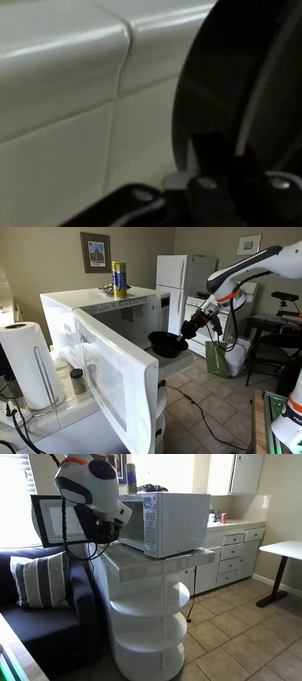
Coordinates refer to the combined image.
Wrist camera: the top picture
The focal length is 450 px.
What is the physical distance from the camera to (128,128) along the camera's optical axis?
0.328 m

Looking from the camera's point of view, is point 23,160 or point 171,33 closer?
point 23,160

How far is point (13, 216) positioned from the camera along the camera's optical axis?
27.2 cm

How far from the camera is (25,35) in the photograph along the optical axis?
24.0 centimetres

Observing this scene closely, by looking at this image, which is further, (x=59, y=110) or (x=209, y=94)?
(x=59, y=110)

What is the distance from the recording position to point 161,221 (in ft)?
0.392

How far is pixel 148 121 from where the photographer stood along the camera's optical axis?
346mm

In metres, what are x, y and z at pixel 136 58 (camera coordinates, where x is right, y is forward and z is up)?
(-0.010, 0.294, 0.036)

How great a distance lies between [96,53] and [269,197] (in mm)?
165

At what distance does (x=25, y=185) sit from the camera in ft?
0.882

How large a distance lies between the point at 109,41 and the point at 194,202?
16.9 cm

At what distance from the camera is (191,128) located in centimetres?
18.4

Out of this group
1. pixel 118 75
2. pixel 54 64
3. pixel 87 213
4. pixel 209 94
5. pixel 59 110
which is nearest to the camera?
pixel 87 213

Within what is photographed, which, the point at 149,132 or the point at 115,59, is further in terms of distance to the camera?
the point at 149,132

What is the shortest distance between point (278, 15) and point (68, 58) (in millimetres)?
131

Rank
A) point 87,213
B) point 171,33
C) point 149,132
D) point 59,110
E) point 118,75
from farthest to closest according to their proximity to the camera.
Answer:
point 149,132
point 171,33
point 118,75
point 59,110
point 87,213

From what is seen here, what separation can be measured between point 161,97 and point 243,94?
0.190m

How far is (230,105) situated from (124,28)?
13.6cm

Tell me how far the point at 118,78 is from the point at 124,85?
0.010m

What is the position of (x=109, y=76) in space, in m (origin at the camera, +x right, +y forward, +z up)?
(-0.026, 0.283, 0.023)

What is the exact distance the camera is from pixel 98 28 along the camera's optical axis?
26.9cm

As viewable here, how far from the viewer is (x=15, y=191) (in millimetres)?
264

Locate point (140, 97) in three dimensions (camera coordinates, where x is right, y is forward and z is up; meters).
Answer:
(-0.008, 0.321, 0.012)
